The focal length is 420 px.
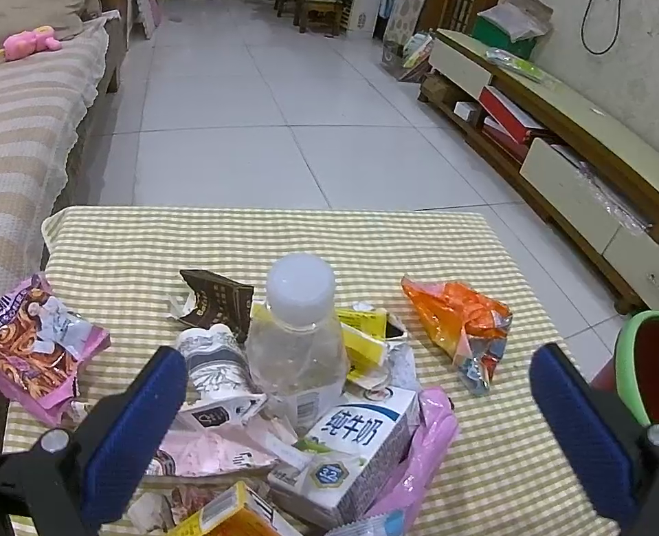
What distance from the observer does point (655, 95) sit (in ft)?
3.84

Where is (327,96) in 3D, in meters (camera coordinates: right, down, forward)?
(-0.018, -0.825, 1.926)

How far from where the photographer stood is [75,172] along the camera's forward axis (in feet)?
2.58

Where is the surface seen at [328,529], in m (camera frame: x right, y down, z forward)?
(-0.004, 0.164, 0.228)

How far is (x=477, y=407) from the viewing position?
1.133 feet

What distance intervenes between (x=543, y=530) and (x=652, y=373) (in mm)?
337

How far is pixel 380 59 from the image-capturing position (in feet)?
8.42

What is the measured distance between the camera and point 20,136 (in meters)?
0.62

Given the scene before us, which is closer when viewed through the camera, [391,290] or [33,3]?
[391,290]

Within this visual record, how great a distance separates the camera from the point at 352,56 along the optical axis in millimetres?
2510

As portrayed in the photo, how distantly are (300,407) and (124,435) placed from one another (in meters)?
0.17

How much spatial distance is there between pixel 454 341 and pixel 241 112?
5.181ft

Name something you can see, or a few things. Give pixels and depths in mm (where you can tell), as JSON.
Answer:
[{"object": "checked tablecloth", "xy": [499, 491], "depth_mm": 288}, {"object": "clear plastic bottle", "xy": [298, 341]}, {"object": "purple snack wrapper", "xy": [29, 341], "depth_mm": 250}, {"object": "pink bag", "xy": [429, 450], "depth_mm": 264}, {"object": "milk carton", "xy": [356, 440], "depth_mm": 258}]

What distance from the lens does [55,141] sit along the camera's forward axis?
2.209 ft

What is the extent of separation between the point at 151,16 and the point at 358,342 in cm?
302.4

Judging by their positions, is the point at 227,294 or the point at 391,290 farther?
the point at 391,290

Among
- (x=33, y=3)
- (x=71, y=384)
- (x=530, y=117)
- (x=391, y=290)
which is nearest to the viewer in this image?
(x=71, y=384)

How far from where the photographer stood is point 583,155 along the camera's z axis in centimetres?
122.1
